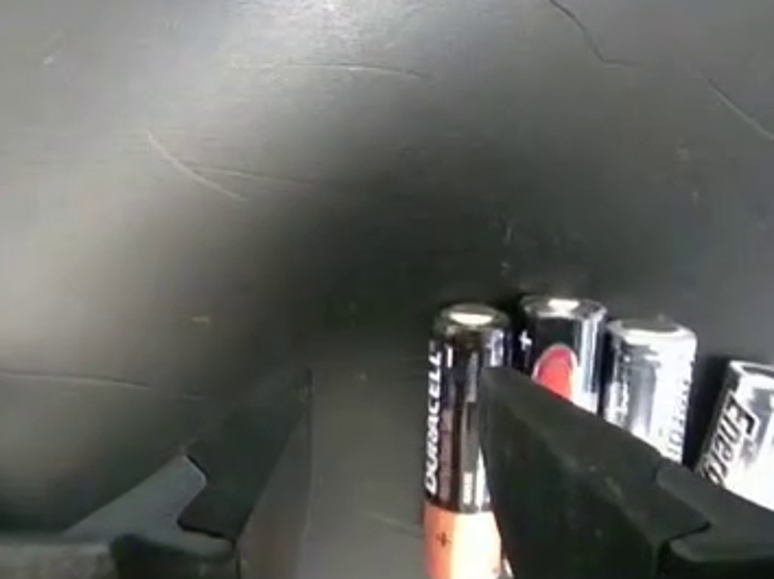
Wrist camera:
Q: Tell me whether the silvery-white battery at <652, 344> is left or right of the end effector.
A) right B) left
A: A)
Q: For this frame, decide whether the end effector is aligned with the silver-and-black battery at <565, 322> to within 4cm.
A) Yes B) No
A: A)
